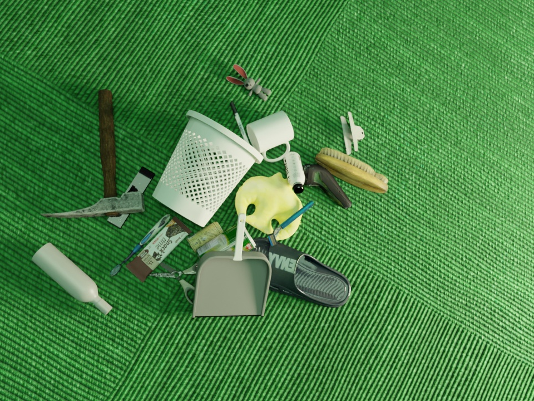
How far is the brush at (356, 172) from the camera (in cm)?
124.0
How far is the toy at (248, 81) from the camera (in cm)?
125.3
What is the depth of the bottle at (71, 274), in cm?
110.4
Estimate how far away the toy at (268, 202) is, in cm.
119.1
